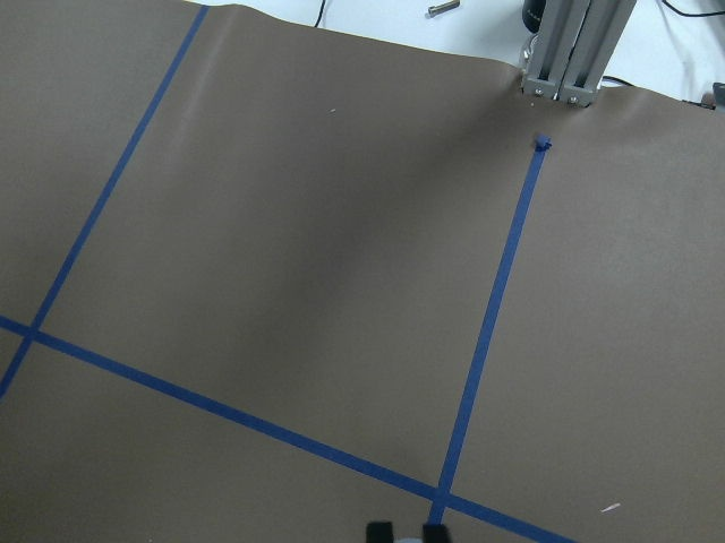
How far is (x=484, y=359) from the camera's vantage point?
436 mm

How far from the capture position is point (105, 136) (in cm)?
55.9

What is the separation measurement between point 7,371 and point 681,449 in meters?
0.582

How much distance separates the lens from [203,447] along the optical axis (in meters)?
0.441

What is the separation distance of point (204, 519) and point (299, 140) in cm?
35.4

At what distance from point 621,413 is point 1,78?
2.403 ft

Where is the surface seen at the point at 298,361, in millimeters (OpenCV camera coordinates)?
(-57, 80, 455)

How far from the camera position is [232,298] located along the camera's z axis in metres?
0.481

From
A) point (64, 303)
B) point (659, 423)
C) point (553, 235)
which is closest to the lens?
point (659, 423)

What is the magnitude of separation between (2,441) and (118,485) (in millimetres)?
121

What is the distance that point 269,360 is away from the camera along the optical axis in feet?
1.503

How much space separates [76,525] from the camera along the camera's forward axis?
434 mm

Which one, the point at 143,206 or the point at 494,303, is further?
the point at 143,206

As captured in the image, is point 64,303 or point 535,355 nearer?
point 535,355

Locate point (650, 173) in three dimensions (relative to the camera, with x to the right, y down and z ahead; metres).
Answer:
(0.257, -0.086, 0.469)

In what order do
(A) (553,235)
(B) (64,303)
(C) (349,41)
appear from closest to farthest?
1. (A) (553,235)
2. (B) (64,303)
3. (C) (349,41)

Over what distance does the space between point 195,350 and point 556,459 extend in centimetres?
31.6

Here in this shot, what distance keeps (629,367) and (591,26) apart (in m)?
0.271

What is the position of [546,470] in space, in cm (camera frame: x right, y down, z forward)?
(14.1, 15.5, 40.4)

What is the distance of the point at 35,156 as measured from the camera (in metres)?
0.562

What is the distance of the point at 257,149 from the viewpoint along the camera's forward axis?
1.737ft

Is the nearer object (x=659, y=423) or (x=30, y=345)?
(x=659, y=423)

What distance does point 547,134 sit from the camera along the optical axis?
0.494m
